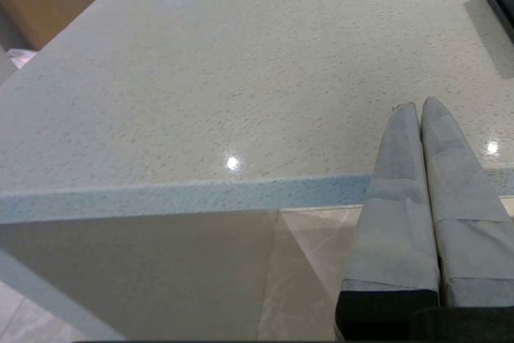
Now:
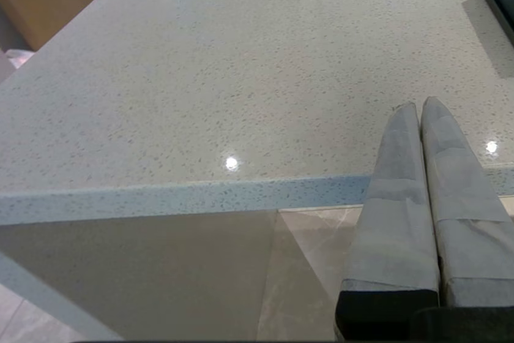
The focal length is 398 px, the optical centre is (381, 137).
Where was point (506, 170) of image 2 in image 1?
[508, 170]
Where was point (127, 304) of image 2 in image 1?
[128, 303]
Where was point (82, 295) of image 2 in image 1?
[83, 294]
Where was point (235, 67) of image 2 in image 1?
[237, 66]
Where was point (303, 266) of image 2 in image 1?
[303, 266]
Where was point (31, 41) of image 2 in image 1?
[33, 41]
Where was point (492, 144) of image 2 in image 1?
[493, 144]
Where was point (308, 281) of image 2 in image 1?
[309, 281]
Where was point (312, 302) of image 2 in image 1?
[313, 302]
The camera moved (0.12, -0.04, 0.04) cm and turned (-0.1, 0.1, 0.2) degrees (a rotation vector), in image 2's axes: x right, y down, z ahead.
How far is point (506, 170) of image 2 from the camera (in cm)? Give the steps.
Match in image 1: (508, 170)
Lens distortion: small
Corrected for the turn = (508, 170) rotated by (0.1, -0.1, -0.2) degrees = (507, 169)
Shift in x = 507 - 506 = 1 px, too small to triangulate
Depth by eye: about 31.1 cm
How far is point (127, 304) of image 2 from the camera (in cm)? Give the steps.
Match in image 1: (128, 303)
Lens distortion: small
Corrected for the turn = (128, 303) rotated by (0.1, -0.1, -0.2) degrees = (128, 303)
Shift in x = 128 - 127 = 1 px, too small to triangulate
Depth by eye: about 54.4 cm
